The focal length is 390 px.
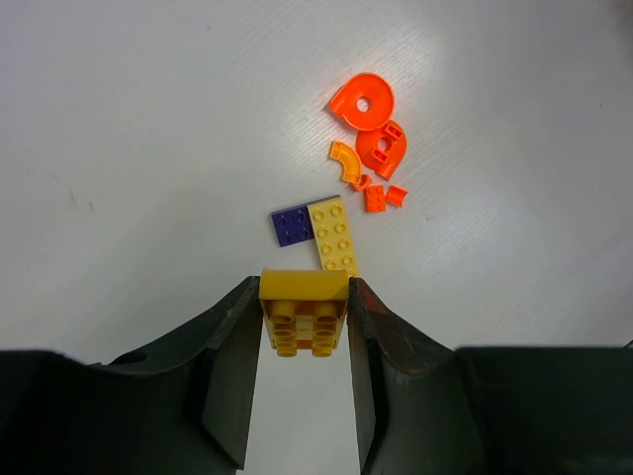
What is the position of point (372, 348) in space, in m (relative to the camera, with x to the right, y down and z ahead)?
(0.011, 0.022, 0.081)

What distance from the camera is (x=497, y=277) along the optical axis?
1.277 feet

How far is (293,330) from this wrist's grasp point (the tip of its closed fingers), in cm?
1.9

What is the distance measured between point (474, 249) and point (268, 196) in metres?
0.207

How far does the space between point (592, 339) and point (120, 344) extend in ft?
1.598

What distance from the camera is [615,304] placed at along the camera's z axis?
0.415 m

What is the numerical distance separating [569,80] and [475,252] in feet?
0.605

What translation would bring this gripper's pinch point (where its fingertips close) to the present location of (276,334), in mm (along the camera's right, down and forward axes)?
(-11, 21, 6)

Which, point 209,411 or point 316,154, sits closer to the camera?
point 209,411

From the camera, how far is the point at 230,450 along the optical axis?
3.65 inches

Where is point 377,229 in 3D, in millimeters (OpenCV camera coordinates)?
(54, -13, 363)

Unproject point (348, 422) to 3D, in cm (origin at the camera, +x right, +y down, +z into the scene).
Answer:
(3.0, 18.5, 39.7)

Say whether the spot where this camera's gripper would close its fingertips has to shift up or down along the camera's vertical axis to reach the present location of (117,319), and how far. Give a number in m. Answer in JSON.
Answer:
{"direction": "down", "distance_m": 0.052}

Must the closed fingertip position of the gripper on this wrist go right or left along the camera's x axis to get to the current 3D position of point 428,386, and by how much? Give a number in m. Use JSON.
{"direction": "right", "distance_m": 0.019}

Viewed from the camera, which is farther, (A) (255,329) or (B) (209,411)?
(A) (255,329)

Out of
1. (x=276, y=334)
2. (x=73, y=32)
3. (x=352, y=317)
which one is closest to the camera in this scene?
(x=352, y=317)

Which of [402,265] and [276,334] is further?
[402,265]

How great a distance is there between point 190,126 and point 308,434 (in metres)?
0.318

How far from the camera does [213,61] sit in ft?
1.040

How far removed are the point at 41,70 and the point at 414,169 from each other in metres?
0.320

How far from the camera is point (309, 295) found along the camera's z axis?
0.133 metres

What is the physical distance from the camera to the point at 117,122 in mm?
315

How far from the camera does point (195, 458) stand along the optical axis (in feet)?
0.242

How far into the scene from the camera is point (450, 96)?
34.9 centimetres

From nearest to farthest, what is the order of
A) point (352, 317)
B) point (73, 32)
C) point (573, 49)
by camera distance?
1. point (352, 317)
2. point (73, 32)
3. point (573, 49)

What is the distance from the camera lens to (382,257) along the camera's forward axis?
0.369 m

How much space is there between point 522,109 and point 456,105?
0.220 feet
